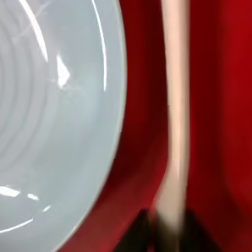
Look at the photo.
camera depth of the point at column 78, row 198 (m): 0.124
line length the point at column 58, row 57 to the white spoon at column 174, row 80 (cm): 5.1
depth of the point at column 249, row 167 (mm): 101
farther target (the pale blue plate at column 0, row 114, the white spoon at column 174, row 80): pale blue plate
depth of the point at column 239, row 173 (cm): 10.3
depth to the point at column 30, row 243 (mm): 135
